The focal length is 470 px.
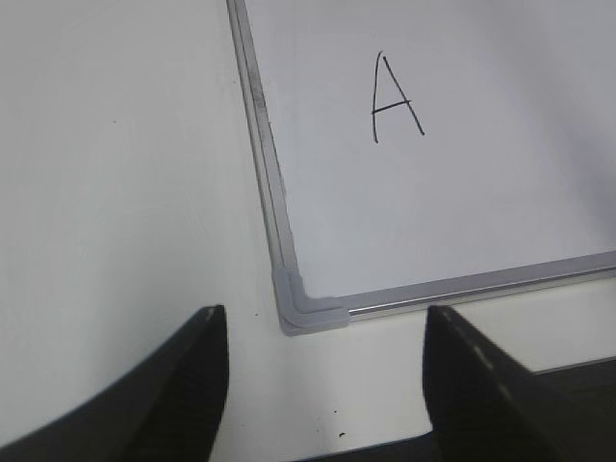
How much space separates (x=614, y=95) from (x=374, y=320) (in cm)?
32.6

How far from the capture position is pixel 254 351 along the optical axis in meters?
0.324

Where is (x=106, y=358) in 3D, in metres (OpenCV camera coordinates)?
(-0.135, 0.096, 0.320)

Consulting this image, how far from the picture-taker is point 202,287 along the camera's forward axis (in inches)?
13.68

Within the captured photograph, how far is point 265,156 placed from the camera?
40.7 centimetres

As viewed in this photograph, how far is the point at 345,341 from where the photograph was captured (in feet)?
1.081

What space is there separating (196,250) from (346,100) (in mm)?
197

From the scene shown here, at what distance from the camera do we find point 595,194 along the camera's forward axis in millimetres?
393

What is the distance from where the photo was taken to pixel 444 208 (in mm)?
383

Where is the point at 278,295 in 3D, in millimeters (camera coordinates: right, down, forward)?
(-21, 58, 339)

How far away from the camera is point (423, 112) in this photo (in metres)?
0.436

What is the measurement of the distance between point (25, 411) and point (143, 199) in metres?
0.167

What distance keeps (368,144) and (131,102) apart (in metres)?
0.221

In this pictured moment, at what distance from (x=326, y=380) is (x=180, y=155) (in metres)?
0.223

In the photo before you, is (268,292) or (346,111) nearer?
(268,292)

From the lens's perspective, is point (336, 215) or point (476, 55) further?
point (476, 55)

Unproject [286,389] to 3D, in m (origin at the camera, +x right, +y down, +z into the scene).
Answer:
(-0.014, 0.114, 0.312)

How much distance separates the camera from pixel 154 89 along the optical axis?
448 mm

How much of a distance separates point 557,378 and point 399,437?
11.5 centimetres

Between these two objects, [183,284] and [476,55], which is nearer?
[183,284]

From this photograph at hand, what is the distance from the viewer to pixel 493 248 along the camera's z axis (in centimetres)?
36.5
